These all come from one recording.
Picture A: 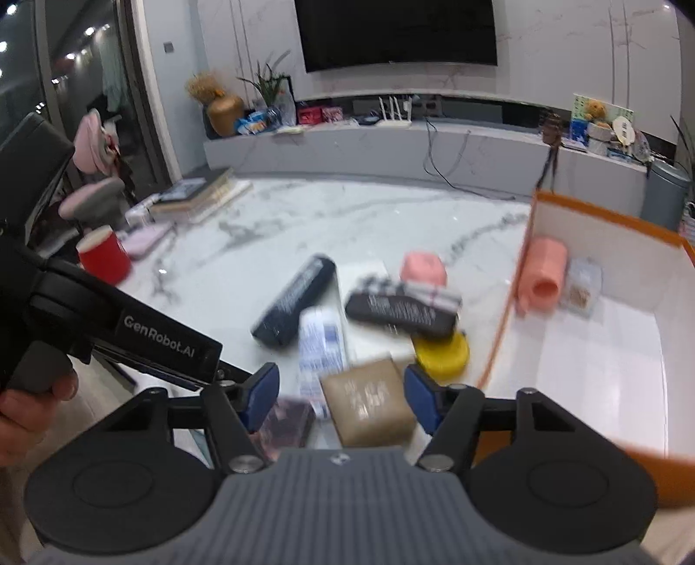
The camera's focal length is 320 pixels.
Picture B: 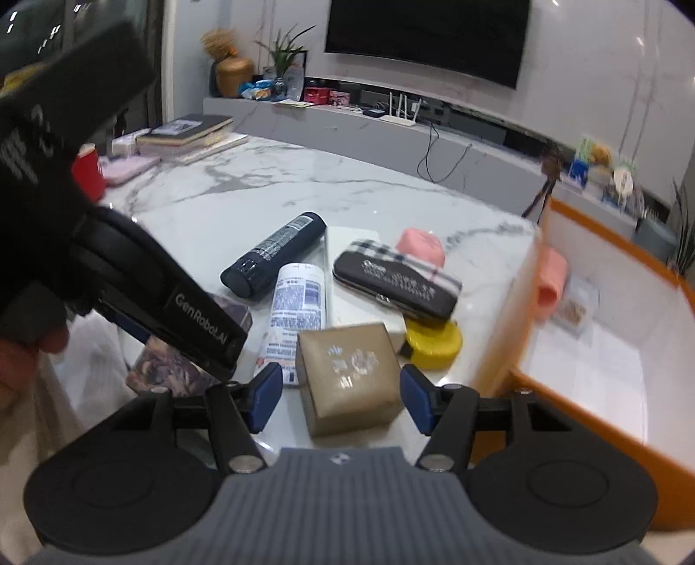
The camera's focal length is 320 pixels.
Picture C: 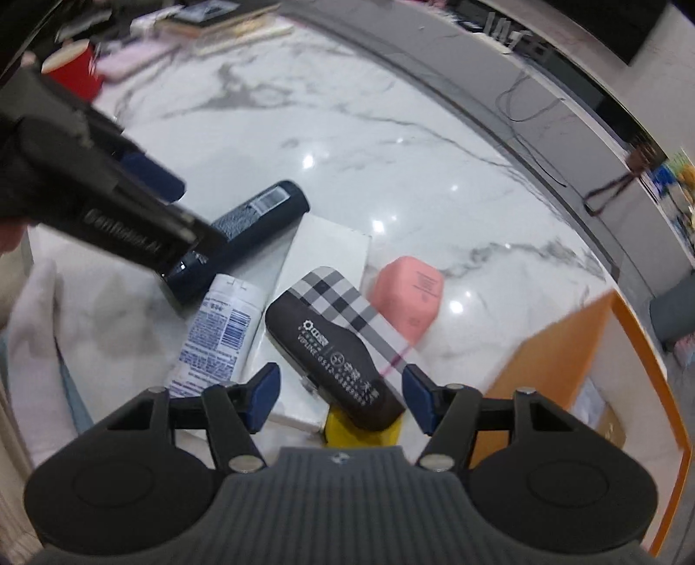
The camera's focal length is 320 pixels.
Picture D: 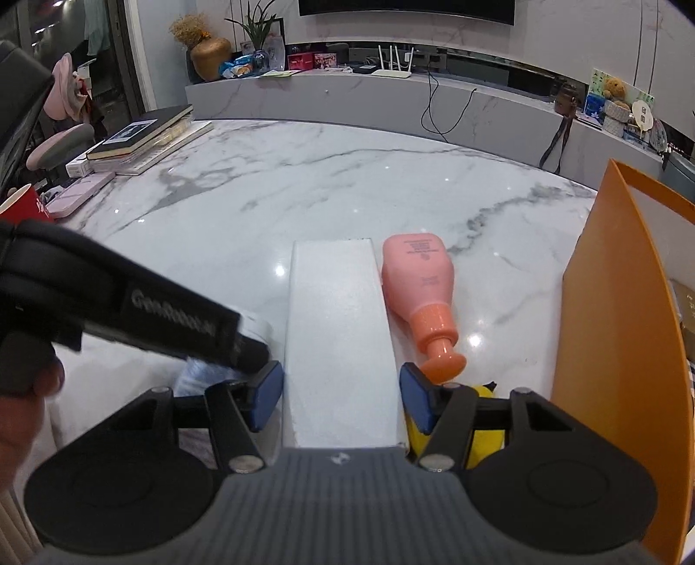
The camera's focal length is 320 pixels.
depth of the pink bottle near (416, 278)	19.2 centimeters
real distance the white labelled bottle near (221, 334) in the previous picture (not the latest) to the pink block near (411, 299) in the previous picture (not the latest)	13.2 centimeters
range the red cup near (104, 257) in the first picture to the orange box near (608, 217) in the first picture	74.7 centimeters
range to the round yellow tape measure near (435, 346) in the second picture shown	24.4 centimeters
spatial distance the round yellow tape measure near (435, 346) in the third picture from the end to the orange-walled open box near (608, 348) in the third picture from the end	25.1 centimeters
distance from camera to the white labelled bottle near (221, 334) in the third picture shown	20.5 centimeters
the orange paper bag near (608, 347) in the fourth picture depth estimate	11.0 centimeters
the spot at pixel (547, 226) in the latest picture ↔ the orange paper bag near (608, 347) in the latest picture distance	22.8 centimeters
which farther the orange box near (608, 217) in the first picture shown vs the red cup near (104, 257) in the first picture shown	the red cup
